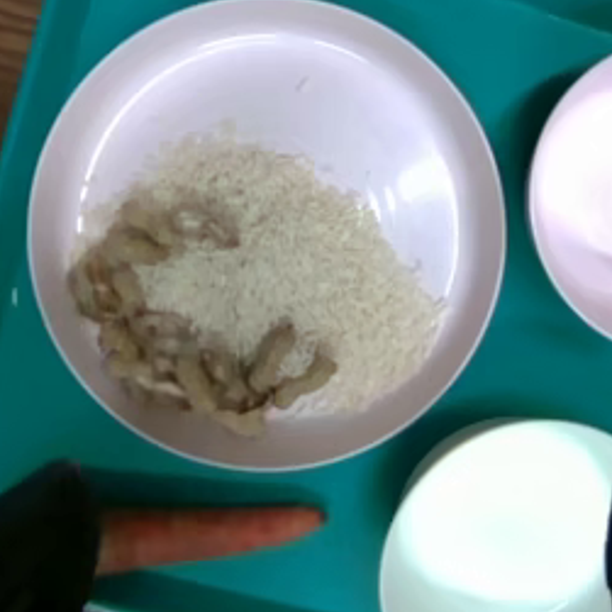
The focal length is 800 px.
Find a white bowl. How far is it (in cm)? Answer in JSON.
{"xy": [281, 69], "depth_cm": 32.2}
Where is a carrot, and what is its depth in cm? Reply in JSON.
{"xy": [149, 537], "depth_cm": 30.6}
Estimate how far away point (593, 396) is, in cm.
34.0
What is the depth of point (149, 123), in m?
0.317
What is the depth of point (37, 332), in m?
0.322
